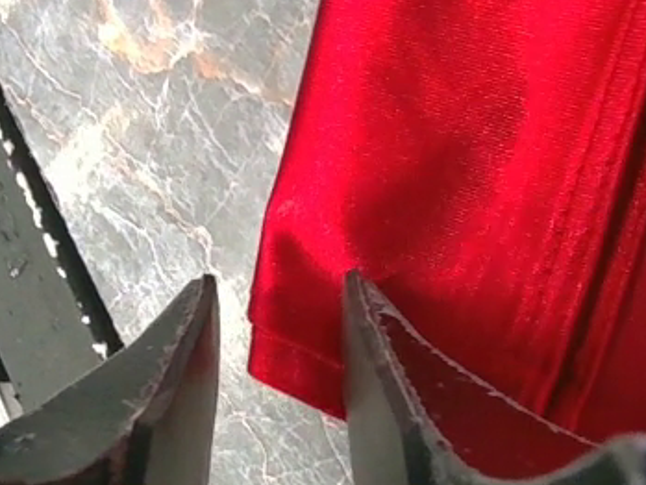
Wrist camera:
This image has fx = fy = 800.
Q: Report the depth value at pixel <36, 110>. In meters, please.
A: Around 0.217 meters.
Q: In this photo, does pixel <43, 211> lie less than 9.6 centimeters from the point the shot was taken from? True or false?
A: false
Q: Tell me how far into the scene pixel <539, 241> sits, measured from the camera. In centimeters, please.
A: It's about 14.1 centimeters away.
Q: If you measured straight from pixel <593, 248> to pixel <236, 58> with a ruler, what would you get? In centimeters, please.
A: Somewhere around 8.8 centimeters.
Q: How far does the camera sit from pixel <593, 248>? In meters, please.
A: 0.136 meters.
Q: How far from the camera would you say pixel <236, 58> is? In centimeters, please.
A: The camera is 17.8 centimeters from pixel <236, 58>.
